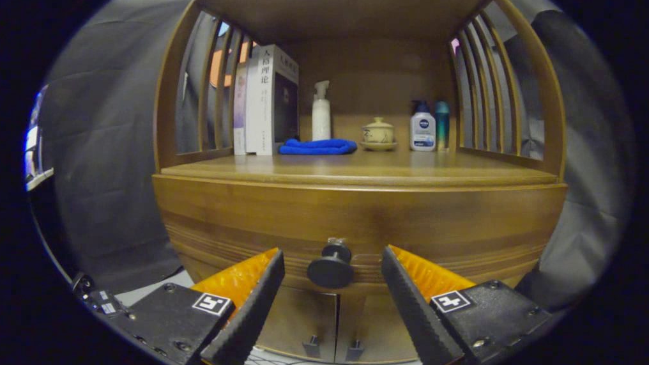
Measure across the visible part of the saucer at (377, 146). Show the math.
Physical span: about 7.3 cm
Edges: (363, 146), (395, 146)
Apparent span = 395 - 363 = 32 px
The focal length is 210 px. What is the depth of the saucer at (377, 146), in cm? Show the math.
Distance from the camera = focal length * physical span / apparent span = 210 * 7.3 / 32 = 47.9 cm
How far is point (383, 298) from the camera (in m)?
0.187
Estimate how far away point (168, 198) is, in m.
0.218
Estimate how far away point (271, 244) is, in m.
0.197
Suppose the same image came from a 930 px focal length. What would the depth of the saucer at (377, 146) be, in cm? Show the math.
Distance from the camera = focal length * physical span / apparent span = 930 * 7.3 / 32 = 212.2 cm
